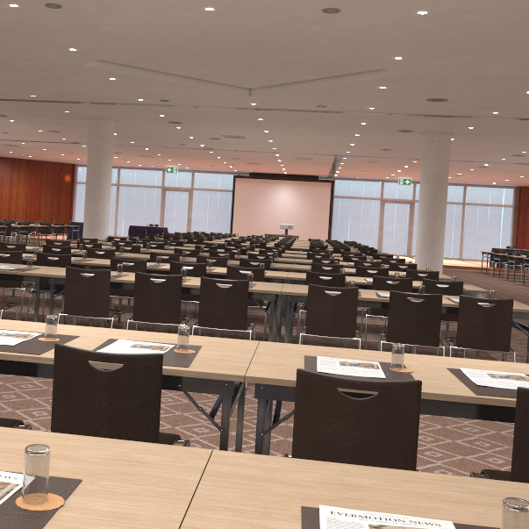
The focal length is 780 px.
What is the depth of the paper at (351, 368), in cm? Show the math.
Edge pixels: (317, 364), (382, 371)
True size ≈ 29.5 cm
Size in pixels = sqrt((382 - 317)^2 + (371 - 364)^2) = 65 px
Distance = focal length * true size / size in pixels = 780 * 29.5 / 65 = 354.0 cm
